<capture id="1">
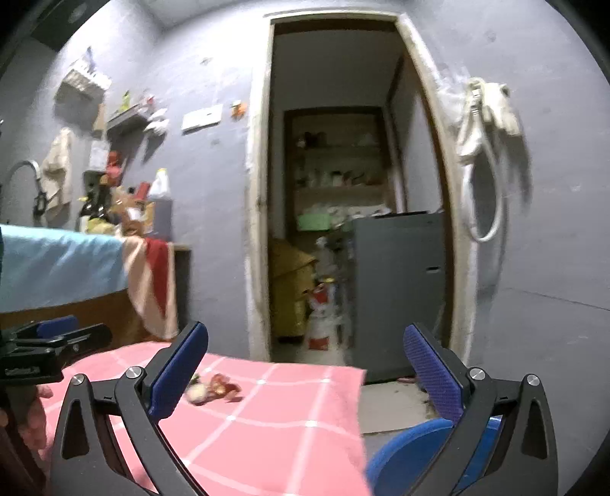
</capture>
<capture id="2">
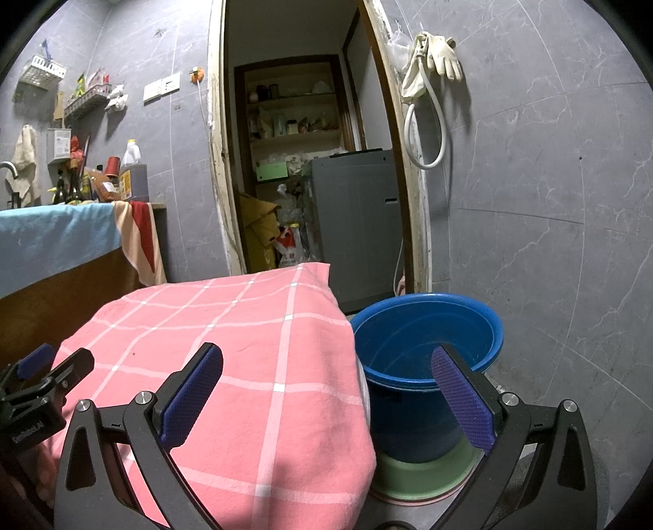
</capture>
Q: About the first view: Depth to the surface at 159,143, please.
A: The camera is 77.6 cm from the surface at 159,143.
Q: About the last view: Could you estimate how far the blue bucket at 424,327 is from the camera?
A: Somewhere near 49.6 cm.
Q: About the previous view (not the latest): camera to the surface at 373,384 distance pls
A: It's roughly 106.4 cm from the lens.
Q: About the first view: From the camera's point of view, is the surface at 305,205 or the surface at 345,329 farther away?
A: My answer is the surface at 305,205.
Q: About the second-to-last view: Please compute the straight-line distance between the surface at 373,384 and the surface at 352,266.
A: Best guess: 64.4 cm.
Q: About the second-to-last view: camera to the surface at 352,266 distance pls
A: Depth: 111.2 cm.
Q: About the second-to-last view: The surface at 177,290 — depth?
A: I'd say 75.4 cm.
